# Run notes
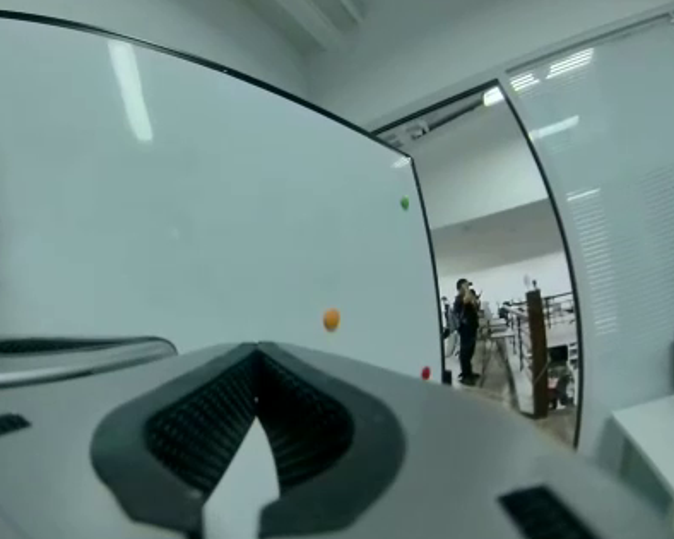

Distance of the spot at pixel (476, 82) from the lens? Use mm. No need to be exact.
1169 millimetres

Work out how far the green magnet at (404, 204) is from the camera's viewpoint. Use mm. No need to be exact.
625 millimetres

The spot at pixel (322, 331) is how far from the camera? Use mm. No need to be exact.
396 millimetres

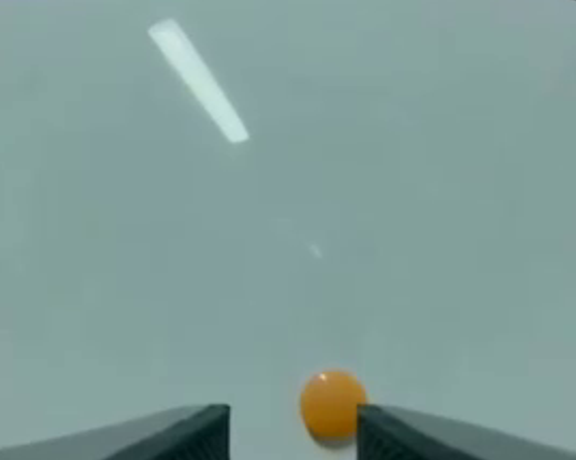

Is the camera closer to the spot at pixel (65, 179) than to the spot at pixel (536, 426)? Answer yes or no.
no

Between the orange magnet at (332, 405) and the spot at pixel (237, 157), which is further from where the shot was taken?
the spot at pixel (237, 157)

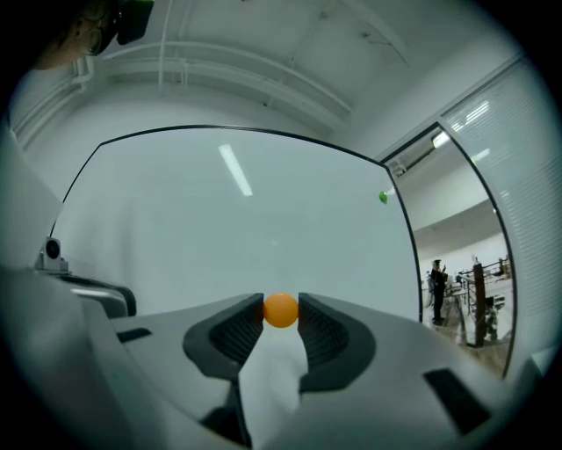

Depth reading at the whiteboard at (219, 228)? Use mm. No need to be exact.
202 millimetres

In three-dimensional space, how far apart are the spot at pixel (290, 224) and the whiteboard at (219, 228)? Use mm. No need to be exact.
119 millimetres

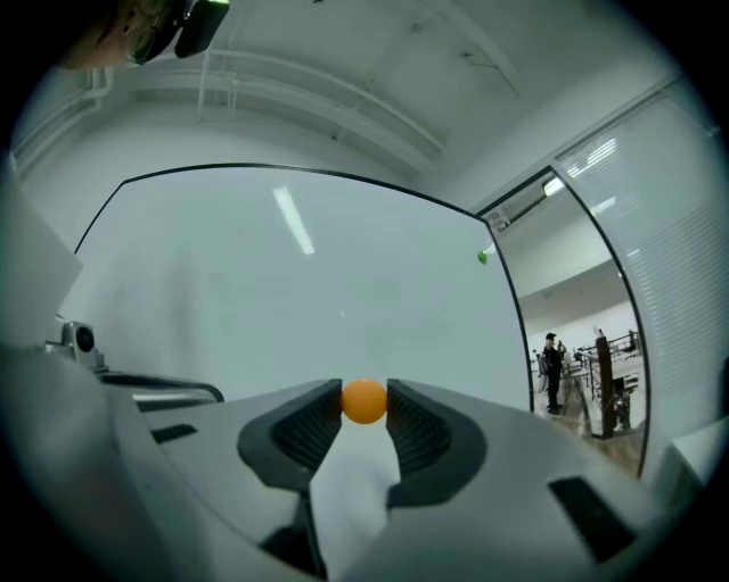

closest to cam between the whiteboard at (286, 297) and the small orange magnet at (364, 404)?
the small orange magnet

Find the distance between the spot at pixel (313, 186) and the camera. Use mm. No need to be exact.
309 millimetres

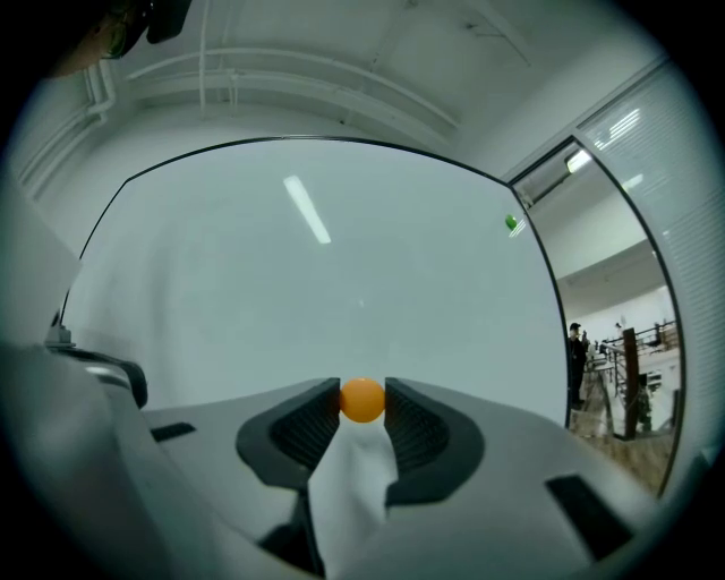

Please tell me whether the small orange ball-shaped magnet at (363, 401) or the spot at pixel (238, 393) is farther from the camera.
the spot at pixel (238, 393)

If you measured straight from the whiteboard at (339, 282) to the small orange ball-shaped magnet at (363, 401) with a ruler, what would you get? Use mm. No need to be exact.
113 millimetres

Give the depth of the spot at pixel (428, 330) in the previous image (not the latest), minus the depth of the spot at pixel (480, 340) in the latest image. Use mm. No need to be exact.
80 millimetres

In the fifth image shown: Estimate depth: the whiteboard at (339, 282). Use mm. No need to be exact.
173 millimetres

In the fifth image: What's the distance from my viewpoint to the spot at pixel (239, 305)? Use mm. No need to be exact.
151 millimetres

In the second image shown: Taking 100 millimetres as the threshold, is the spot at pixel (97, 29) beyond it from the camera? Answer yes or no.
yes

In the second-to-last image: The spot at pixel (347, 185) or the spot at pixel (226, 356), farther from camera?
the spot at pixel (347, 185)

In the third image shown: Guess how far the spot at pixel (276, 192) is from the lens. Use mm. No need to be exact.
248 millimetres

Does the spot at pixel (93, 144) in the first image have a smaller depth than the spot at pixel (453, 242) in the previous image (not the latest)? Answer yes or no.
yes

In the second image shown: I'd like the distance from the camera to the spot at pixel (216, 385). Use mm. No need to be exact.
137 millimetres

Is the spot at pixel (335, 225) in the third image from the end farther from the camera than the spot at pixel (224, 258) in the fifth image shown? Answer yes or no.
yes

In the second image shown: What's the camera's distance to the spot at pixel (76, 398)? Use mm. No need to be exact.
131 millimetres

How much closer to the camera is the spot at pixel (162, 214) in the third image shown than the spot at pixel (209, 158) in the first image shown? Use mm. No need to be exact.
104 millimetres

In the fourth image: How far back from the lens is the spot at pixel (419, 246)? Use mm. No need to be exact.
315 millimetres

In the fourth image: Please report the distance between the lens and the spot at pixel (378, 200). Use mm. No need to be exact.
339 millimetres

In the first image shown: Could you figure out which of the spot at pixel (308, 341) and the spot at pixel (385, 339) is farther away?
the spot at pixel (385, 339)

